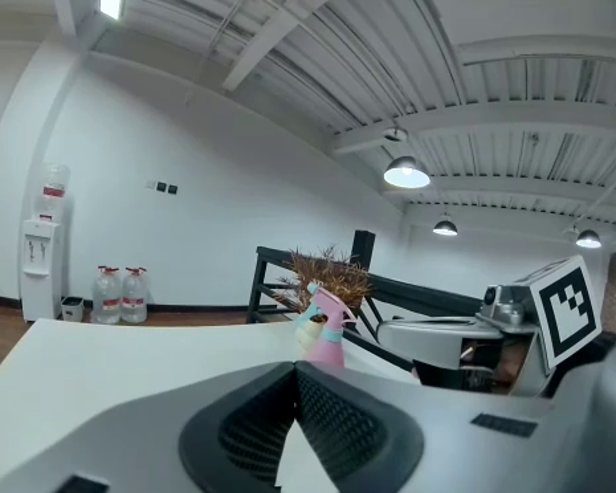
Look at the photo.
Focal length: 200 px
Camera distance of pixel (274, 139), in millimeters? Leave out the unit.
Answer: 2569
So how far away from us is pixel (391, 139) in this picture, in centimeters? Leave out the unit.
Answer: 218.3
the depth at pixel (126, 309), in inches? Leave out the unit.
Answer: 56.2
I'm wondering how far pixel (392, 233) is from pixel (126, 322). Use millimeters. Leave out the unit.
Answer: 5686
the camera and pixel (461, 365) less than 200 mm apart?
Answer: Yes
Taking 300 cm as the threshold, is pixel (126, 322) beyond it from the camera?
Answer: No
